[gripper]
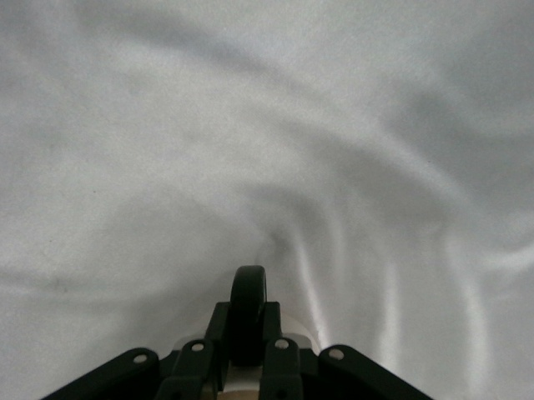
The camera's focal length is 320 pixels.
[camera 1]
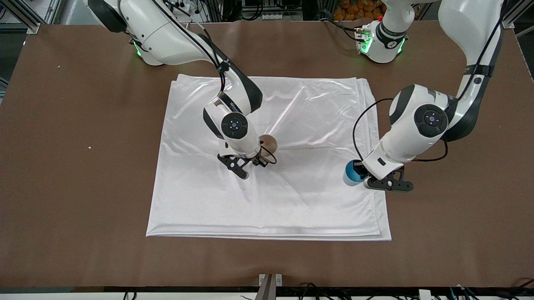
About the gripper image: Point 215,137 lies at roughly 7.6 inches from the camera.
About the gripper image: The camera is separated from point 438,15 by 7.0 inches.
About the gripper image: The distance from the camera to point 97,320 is 8.6 inches.
